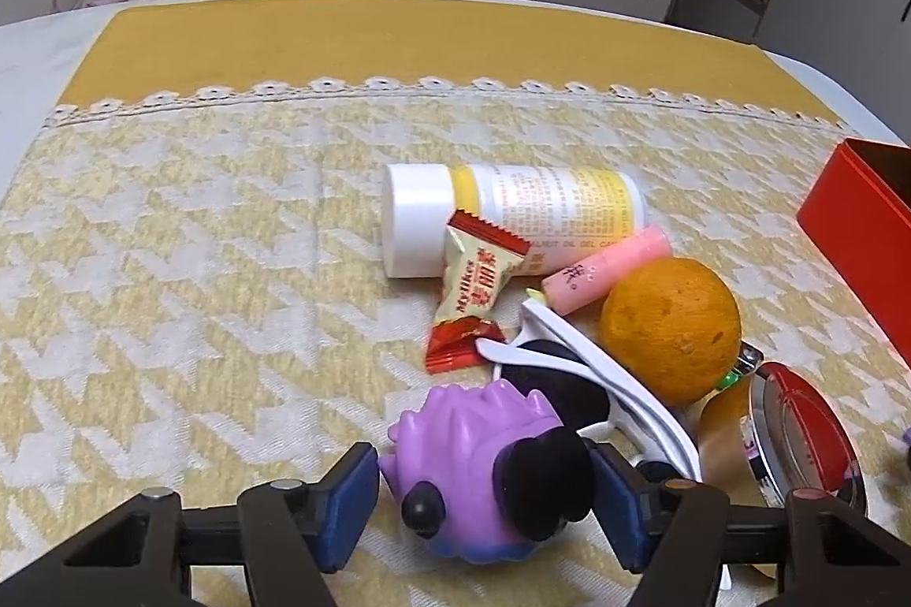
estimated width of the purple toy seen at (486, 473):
4.5 cm.
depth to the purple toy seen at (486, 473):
13.2 cm.
